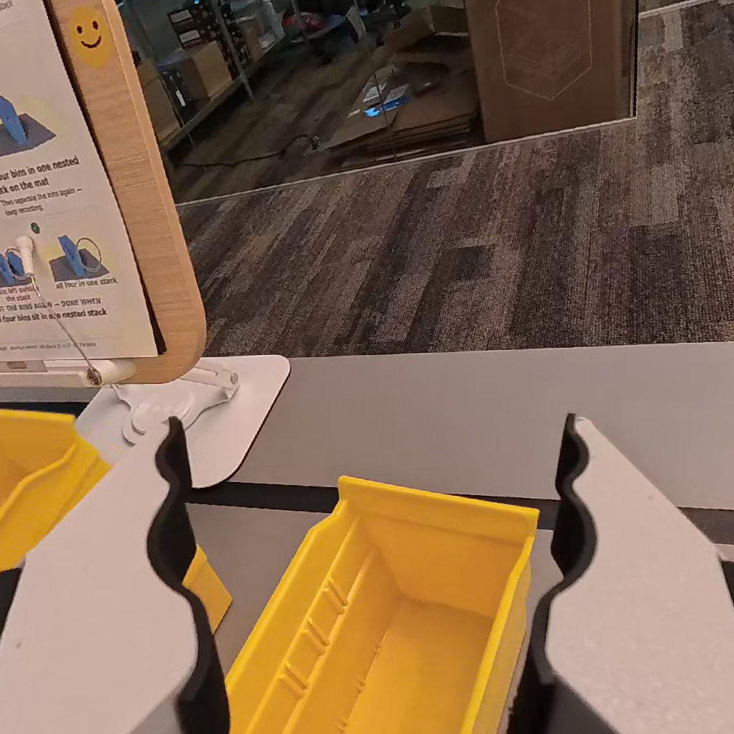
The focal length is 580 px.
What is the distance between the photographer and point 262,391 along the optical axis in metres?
0.554

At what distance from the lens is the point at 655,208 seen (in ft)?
6.338

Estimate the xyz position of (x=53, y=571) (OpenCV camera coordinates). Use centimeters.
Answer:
(-4.6, 3.1, 8.3)

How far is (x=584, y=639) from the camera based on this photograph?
0.070 metres

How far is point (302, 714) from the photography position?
26.2cm

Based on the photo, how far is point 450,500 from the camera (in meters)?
0.270

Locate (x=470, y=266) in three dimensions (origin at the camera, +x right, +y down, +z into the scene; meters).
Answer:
(0.344, -0.301, 2.005)

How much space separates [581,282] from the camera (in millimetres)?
1749

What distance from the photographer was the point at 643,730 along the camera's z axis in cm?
5.8

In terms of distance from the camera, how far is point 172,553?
9.8 centimetres

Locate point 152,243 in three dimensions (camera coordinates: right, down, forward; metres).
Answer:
(-0.123, -0.065, 0.356)

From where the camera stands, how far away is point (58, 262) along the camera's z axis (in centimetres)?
38.5
